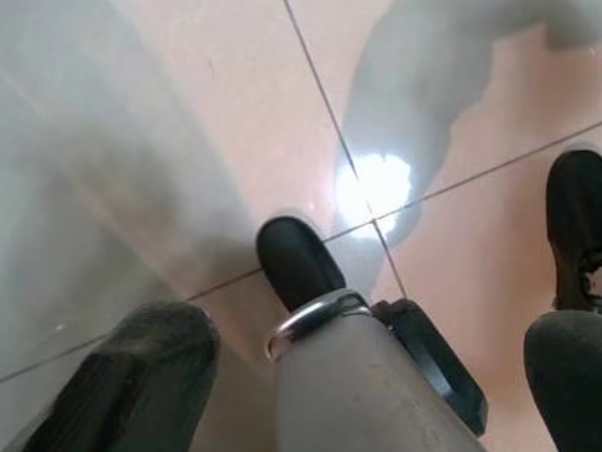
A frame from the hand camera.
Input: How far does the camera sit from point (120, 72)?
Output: 23.1 inches
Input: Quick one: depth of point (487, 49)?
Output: 24.2 inches
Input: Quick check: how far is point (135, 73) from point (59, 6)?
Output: 3.6 inches
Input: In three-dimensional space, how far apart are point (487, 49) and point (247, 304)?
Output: 14.5 inches
